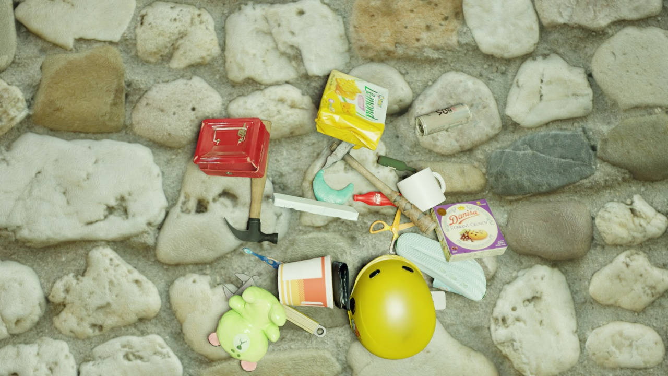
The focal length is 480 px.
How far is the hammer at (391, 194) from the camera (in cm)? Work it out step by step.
Opposite edges: (332, 144), (432, 230)
Physical size across the line of sight ≈ 32.2 cm
Size in the image = √((432 - 332)² + (230 - 144)²) = 132 px
Depth = focal length × physical size / size in the image = 480 × 32.2 / 132 = 117.1 cm
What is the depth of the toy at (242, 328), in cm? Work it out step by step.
Opposite edges: (273, 294), (227, 352)
Physical size across the line of sight ≈ 17.1 cm
Size in the image = √((273 - 227)² + (352 - 294)²) = 74 px
Depth = focal length × physical size / size in the image = 480 × 17.1 / 74 = 110.9 cm
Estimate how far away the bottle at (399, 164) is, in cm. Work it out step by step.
Opposite edges: (377, 158), (417, 171)
Physical size across the line of sight ≈ 10.6 cm
Size in the image = √((417 - 377)² + (171 - 158)²) = 42 px
Depth = focal length × physical size / size in the image = 480 × 10.6 / 42 = 121.1 cm
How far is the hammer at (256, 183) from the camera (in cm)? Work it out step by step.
Opposite edges: (263, 121), (271, 242)
Physical size across the line of sight ≈ 30.2 cm
Size in the image = √((271 - 263)² + (242 - 121)²) = 121 px
Depth = focal length × physical size / size in the image = 480 × 30.2 / 121 = 119.8 cm
